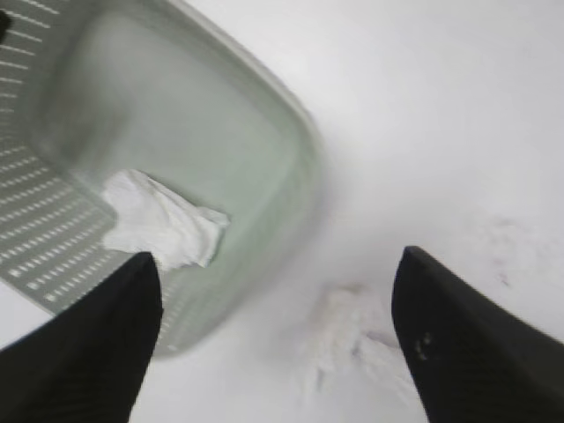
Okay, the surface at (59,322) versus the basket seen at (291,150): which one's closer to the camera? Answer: That's the surface at (59,322).
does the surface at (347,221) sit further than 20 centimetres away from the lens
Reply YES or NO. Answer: YES
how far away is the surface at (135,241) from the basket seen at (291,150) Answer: Straight line: 12.5 centimetres.
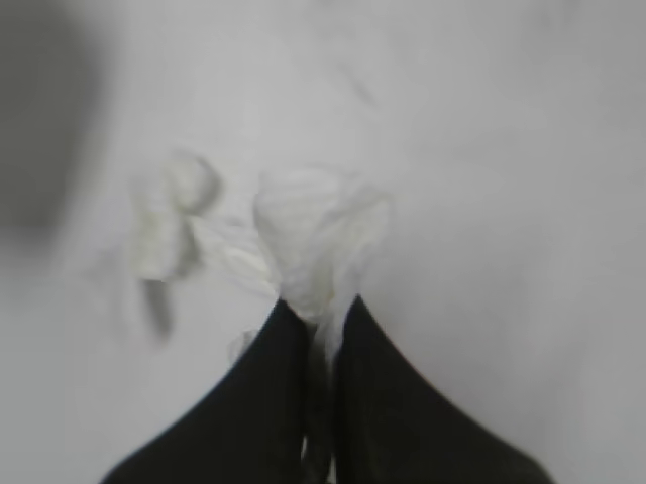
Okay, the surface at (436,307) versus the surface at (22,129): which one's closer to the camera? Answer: That's the surface at (436,307).
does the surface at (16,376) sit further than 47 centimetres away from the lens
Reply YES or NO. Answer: NO
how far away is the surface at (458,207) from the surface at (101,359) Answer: Straight line: 26.8 centimetres.
